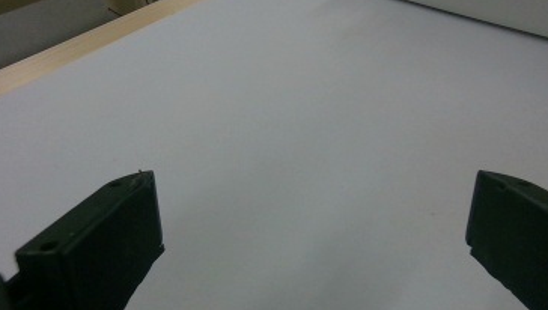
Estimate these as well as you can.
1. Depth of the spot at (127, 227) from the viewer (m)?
Approx. 0.076 m.
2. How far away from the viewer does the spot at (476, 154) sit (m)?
Approx. 0.221 m.
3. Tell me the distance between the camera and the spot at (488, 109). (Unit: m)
Approx. 0.248 m.
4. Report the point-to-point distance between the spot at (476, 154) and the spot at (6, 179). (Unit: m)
Approx. 0.337 m.
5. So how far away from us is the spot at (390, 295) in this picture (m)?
Approx. 0.166 m.
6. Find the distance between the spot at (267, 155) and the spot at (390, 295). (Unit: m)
Approx. 0.122 m.
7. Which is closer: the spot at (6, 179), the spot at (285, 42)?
The spot at (6, 179).
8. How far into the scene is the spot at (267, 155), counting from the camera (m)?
Approx. 0.239 m.
